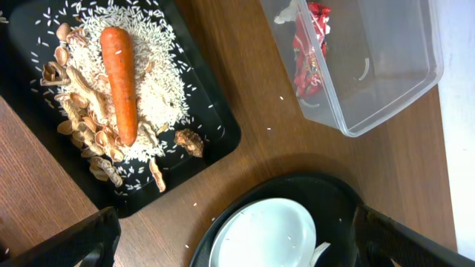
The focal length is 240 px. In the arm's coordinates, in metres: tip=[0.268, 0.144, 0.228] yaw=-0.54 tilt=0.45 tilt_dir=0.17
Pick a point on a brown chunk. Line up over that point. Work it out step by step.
Brown chunk: pixel (188, 140)
Spot straight below the gripper: (175, 131)
Error right in the picture ≈ 0.016 m
Error up in the picture ≈ -0.010 m
Picture right, in the arm's axes = (cos(yaw), sin(yaw)) = (cos(-0.54), sin(-0.54)) = (0.858, -0.514)
Picture up, in the arm's axes = (-sin(yaw), cos(yaw)) = (0.514, 0.858)
Move = error right × picture right + error up × picture up = 0.016 × (0.858, -0.514) + (-0.010) × (0.514, 0.858) = (0.009, -0.017) m
Goal = tip + move = (0.268, 0.144) + (0.009, -0.017) = (0.277, 0.127) m
Distance to move = √(0.009² + (-0.017)²) = 0.019 m
Already lined up (within 0.02 m)? 0.019 < 0.02, so yes
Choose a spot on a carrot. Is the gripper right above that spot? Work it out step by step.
Carrot: pixel (116, 40)
Spot straight below the gripper: (175, 131)
Error right in the picture ≈ -0.059 m
Error up in the picture ≈ 0.103 m
Picture right, in the arm's axes = (cos(yaw), sin(yaw)) = (cos(-0.54), sin(-0.54)) = (0.858, -0.514)
Picture up, in the arm's axes = (-sin(yaw), cos(yaw)) = (0.514, 0.858)
Move = error right × picture right + error up × picture up = -0.059 × (0.858, -0.514) + 0.103 × (0.514, 0.858) = (0.002, 0.119) m
Goal = tip + move = (0.268, 0.144) + (0.002, 0.119) = (0.270, 0.263) m
Distance to move = √(0.002² + 0.119²) = 0.119 m
Lined up (within 0.02 m)? 0.119 ≥ 0.02, so no
